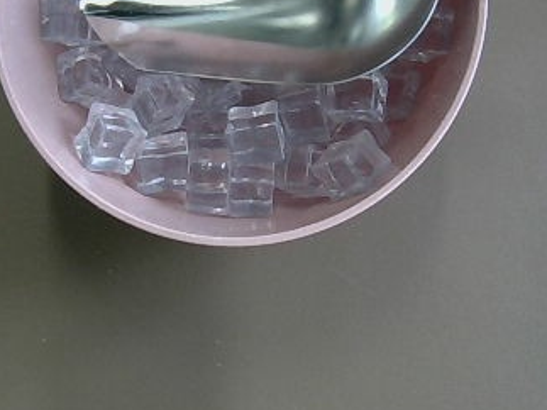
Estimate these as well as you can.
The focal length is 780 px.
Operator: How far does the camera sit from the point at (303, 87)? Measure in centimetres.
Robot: I'd estimate 34.0 centimetres.
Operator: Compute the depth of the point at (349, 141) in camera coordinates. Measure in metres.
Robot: Somewhere near 0.337 metres.
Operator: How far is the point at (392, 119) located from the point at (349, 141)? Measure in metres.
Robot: I'd say 0.022 metres.
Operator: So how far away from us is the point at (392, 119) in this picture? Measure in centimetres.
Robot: Looks like 34.3 centimetres.
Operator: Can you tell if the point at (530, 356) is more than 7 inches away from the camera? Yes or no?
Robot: Yes.
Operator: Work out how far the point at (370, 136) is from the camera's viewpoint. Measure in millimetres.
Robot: About 337 millimetres from the camera.
